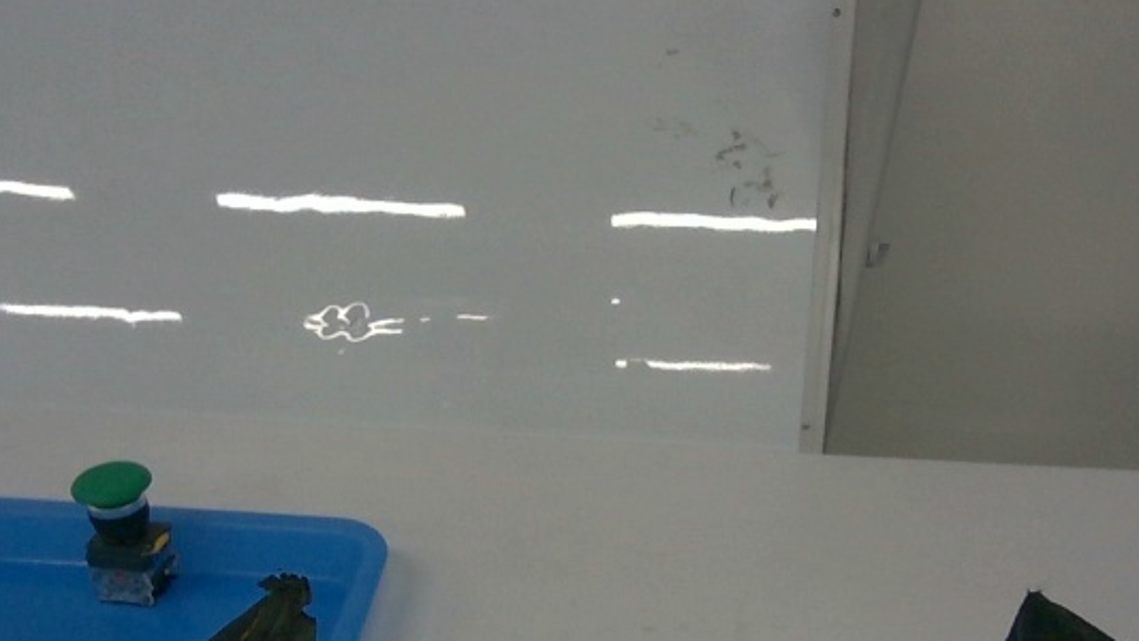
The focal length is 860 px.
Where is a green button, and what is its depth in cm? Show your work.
Pixel: (110, 483)
Opposite edges: (71, 485), (148, 485)
Apparent size = 148 − 71 = 77 px
Actual size ≈ 3.9 cm
Distance from the camera = focal length × actual size ÷ apparent size = 860 × 3.9 ÷ 77 = 43.6 cm
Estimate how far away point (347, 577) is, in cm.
49.4
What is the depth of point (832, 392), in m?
0.683
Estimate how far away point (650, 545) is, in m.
0.549
